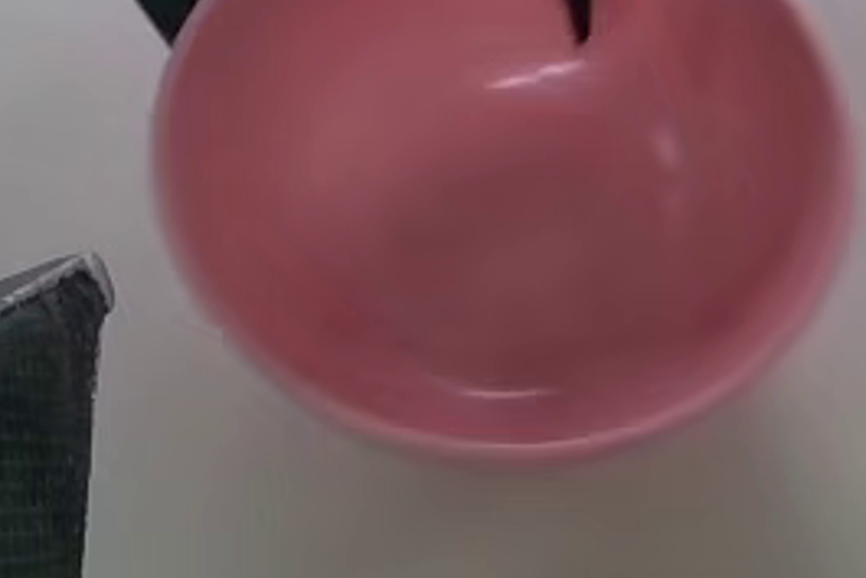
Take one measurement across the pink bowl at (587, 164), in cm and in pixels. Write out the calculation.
True size ≈ 12.5 cm
Opposite edges: (155, 164), (851, 164)
Size in pixels = 851 - 155 = 696 px
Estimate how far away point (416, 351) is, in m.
0.258
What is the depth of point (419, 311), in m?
0.263
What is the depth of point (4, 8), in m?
0.330
